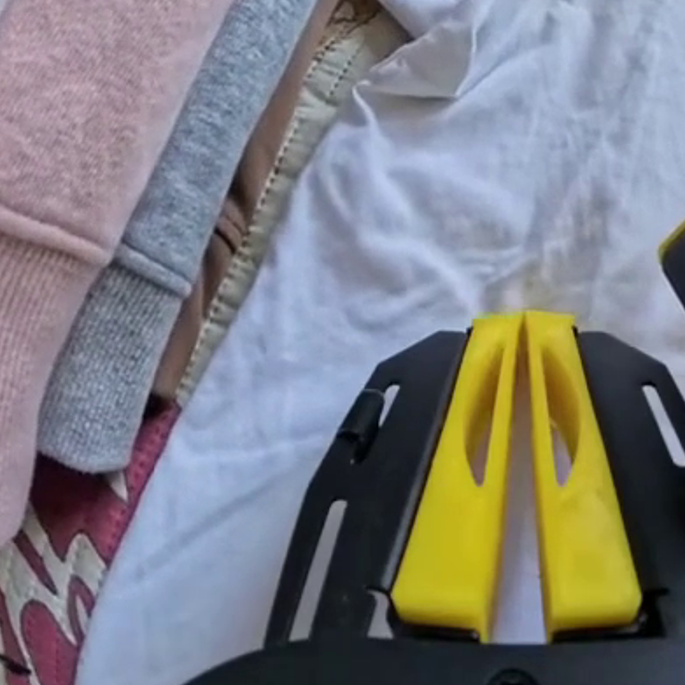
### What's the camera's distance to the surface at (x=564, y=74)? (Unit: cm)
21.2

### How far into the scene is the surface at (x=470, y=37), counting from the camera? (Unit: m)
0.184

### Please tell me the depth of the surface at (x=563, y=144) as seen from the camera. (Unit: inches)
8.0

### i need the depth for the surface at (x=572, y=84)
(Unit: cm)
21.0

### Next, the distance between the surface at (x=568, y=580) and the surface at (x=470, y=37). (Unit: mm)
209

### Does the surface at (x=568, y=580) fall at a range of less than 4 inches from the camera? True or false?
true

